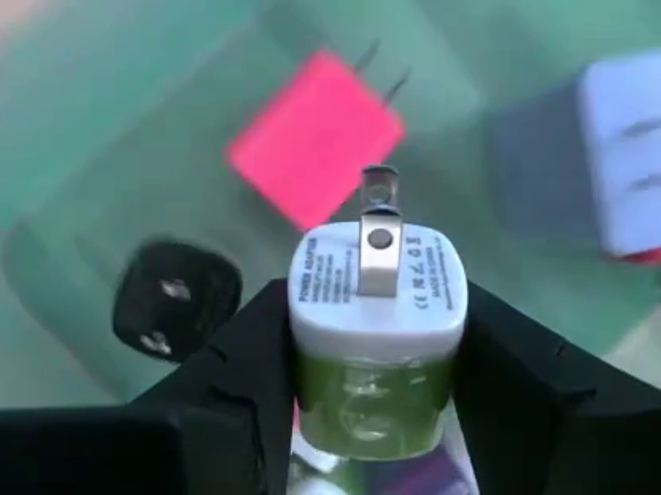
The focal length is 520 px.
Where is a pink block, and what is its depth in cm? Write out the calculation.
Location: (316, 138)
Opposite edges: (264, 196), (367, 86)
Apparent span = sqrt((367 - 264)^2 + (196 - 86)^2) = 151 px
Actual span ≈ 3.8 cm
Depth = focal length * actual span / apparent span = 520 * 3.8 / 151 = 13.1 cm
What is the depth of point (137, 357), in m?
0.16
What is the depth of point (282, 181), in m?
0.13
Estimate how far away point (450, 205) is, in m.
0.17
